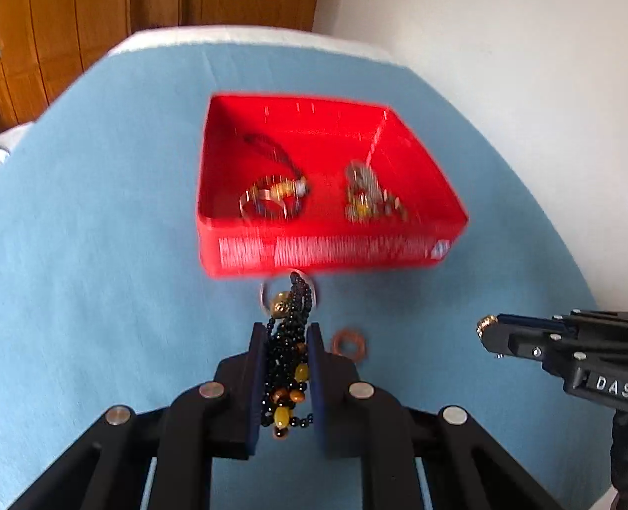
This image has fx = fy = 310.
Say whether point (116,376) is located less than 30 centimetres from the camera that shot this. (yes/no)
yes
I want to know how far point (297,361) is from the camera.
11.6 centimetres
I'm trying to tell which is farther from the camera, point (302,488) or point (159,370).
point (159,370)
need distance point (131,309) to point (488,195)
51.8 centimetres
